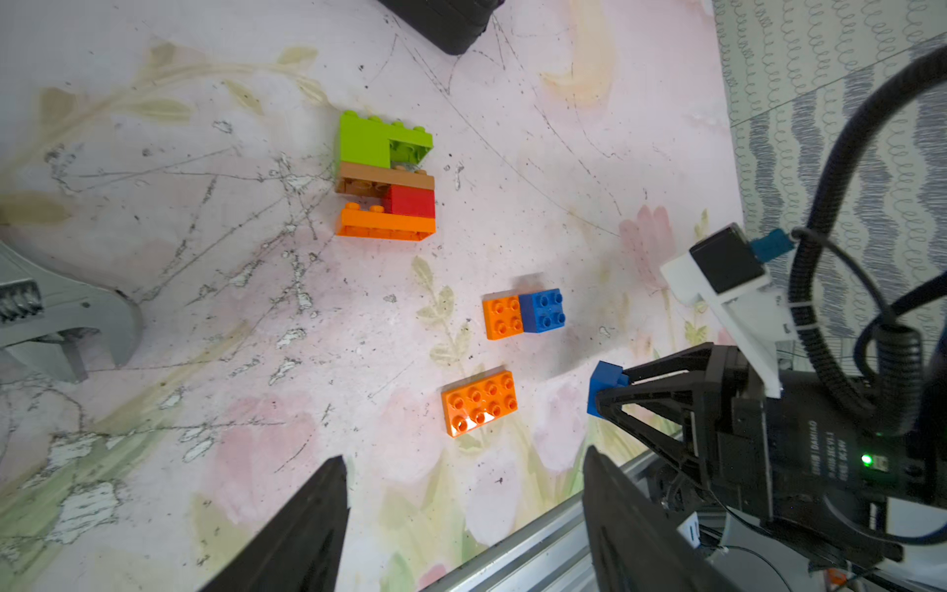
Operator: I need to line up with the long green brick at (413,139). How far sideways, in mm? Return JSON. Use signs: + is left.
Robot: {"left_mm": 37}
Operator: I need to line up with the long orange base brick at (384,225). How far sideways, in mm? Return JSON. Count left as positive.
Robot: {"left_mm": 54}
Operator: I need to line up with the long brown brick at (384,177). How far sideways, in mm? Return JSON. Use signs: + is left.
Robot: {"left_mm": 54}
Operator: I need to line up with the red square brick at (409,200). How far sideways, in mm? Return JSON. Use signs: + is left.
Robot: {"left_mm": 39}
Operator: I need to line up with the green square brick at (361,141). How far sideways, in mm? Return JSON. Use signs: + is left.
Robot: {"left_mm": 67}
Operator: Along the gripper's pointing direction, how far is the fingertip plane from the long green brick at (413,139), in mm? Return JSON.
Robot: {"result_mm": 188}
